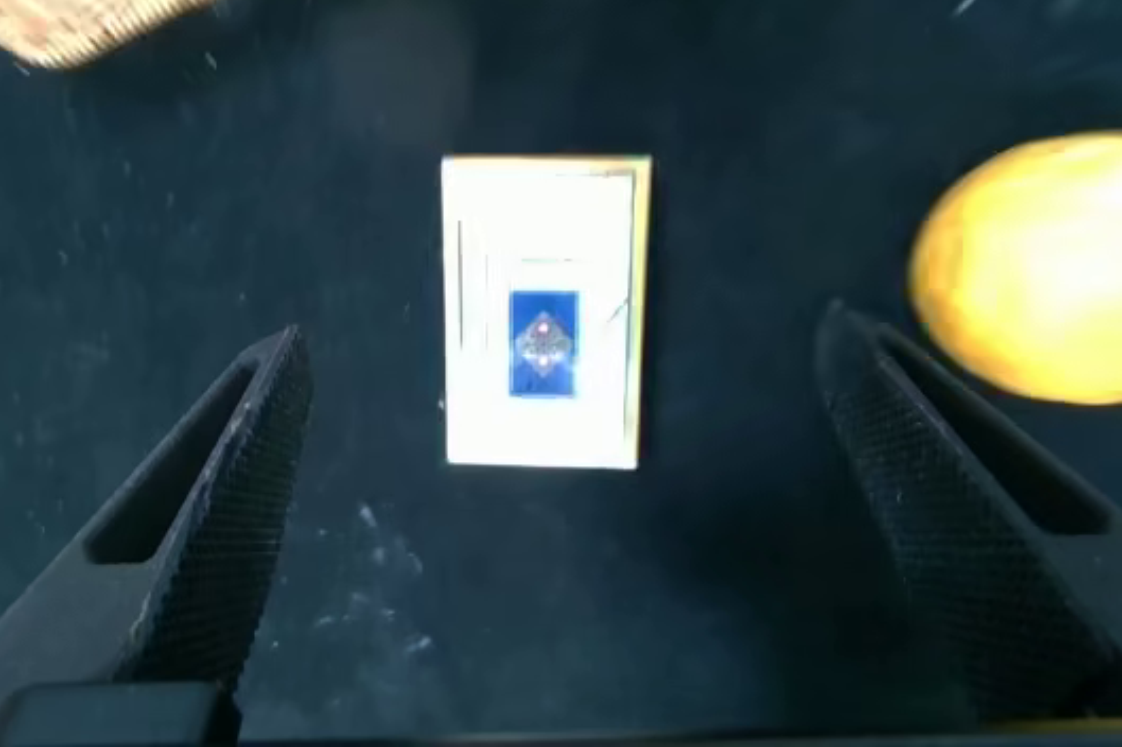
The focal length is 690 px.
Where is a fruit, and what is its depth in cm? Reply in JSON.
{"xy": [1061, 270], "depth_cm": 16.2}
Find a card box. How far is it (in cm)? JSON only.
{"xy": [544, 313], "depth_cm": 21.0}
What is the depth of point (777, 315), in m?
0.221
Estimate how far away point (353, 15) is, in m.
0.212
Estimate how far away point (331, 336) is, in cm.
23.6
